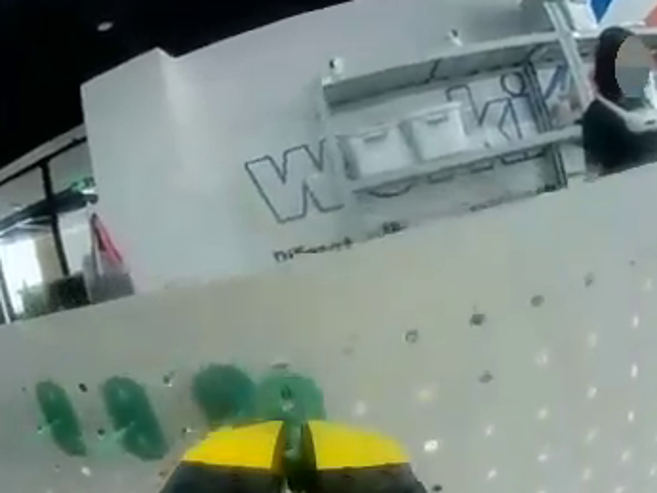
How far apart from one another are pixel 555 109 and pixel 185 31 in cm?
259.0

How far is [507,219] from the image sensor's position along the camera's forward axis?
0.463ft

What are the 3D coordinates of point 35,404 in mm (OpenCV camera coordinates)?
(-156, 89, 164)

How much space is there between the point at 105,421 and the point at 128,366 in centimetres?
3.8

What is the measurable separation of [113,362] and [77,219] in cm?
388.6

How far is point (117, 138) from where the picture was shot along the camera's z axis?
2.472 metres

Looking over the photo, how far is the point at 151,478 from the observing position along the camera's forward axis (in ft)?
0.529

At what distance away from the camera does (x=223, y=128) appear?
2.609 m

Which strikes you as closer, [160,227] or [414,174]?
[414,174]

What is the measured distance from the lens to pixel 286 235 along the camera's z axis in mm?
2640

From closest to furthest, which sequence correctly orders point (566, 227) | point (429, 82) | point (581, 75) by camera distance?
point (566, 227), point (581, 75), point (429, 82)

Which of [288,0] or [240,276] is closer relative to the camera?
[240,276]

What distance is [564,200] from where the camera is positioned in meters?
0.139

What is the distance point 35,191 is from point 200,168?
2.259m

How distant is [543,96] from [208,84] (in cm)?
237.4

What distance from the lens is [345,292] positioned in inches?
5.77

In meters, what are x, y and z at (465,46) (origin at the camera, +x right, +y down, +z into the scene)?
(0.760, -1.057, 1.887)

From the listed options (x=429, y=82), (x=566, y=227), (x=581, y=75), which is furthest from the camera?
(x=429, y=82)

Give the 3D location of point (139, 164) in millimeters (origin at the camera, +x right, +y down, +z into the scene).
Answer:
(-1265, -552, 2469)

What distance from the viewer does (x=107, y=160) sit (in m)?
2.486

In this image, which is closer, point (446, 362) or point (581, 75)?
point (446, 362)

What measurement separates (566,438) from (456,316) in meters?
0.089

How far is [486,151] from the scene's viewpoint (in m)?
2.001
